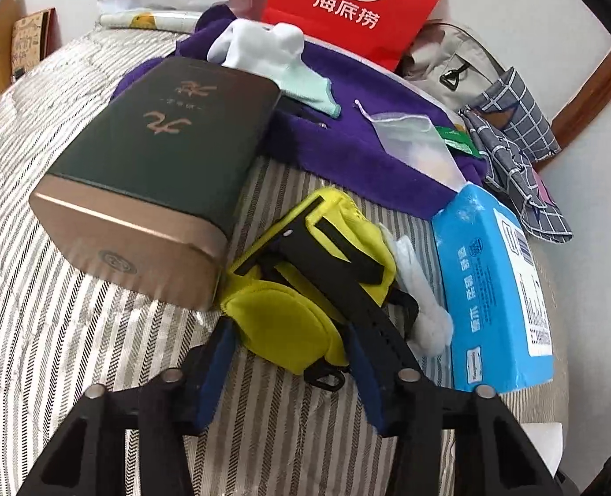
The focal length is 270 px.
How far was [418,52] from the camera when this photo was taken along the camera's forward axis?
334mm

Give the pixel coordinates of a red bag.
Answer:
(360, 1)

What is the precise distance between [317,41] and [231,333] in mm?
356

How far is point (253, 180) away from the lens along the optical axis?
0.566 feet

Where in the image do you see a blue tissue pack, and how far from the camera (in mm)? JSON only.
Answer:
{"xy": [493, 283], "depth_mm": 144}

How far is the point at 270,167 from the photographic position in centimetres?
18.3

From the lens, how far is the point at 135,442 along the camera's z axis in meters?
0.08

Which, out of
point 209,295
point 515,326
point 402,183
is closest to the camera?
point 209,295

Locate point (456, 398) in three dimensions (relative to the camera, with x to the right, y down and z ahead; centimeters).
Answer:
(4.9, 4.7, 6.7)

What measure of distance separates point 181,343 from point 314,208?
10.3 centimetres

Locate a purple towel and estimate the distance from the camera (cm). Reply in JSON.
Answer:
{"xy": [360, 142], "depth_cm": 17.3}

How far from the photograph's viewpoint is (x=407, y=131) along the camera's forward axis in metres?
0.26

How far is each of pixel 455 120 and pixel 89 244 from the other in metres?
0.45

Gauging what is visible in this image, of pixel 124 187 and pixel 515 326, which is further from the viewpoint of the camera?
pixel 515 326

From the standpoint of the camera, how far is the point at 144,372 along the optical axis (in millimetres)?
98

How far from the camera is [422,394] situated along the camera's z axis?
0.212 ft

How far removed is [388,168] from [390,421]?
16.4 cm

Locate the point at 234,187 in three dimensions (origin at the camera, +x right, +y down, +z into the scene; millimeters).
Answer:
(-24, -20, 88)

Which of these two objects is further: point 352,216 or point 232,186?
point 352,216

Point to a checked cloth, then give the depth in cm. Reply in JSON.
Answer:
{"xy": [510, 142], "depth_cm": 35.1}

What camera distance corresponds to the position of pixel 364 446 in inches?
4.61
